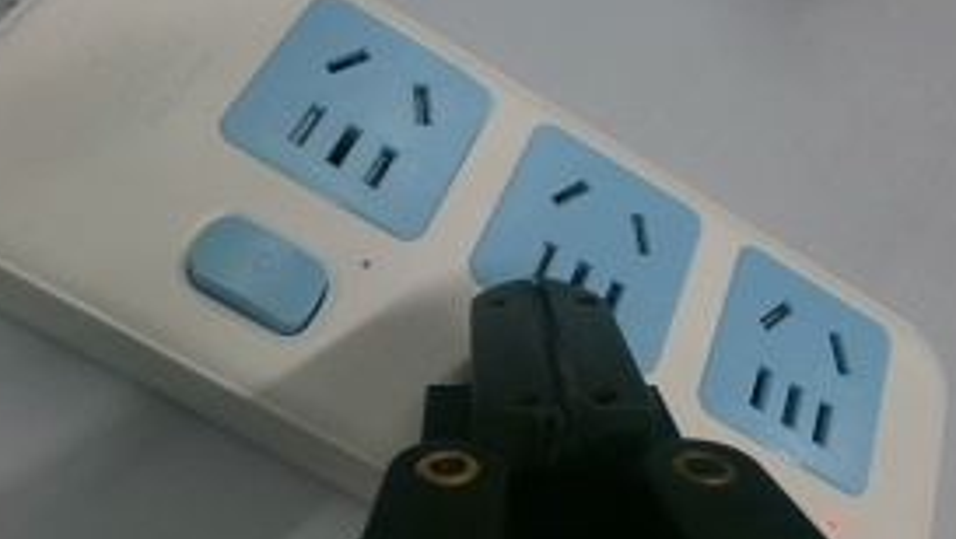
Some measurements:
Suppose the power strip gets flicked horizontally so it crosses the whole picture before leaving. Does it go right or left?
right
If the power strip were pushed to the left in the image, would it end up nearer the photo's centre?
no
